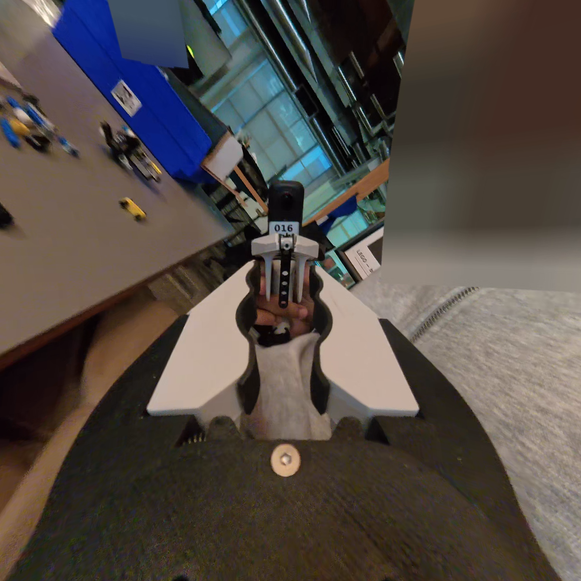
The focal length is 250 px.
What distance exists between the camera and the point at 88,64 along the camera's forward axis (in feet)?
1.348

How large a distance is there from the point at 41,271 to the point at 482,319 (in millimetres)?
293

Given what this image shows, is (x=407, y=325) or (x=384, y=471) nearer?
(x=384, y=471)

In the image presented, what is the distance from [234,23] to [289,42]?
5.457 feet

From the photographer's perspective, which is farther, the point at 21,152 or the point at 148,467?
the point at 21,152

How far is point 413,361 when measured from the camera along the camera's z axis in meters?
0.077

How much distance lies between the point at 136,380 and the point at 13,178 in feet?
0.630

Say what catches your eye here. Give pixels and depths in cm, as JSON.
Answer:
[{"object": "dark part-build", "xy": [128, 150], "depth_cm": 32.8}, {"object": "pale sleeve", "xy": [285, 379], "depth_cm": 24.9}]

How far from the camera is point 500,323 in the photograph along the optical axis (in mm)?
176

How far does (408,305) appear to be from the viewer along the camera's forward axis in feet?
0.778

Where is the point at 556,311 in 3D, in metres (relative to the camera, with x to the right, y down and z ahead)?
(0.165, 0.014, 0.153)

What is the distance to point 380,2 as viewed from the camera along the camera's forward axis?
2.841 m

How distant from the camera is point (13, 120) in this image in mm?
184

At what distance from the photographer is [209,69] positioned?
16.044 ft

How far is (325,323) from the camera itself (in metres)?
0.100

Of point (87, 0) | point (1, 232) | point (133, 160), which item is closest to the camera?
point (1, 232)

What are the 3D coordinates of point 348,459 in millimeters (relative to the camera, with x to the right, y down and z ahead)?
(12, 35, 50)

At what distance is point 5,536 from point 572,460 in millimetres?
239
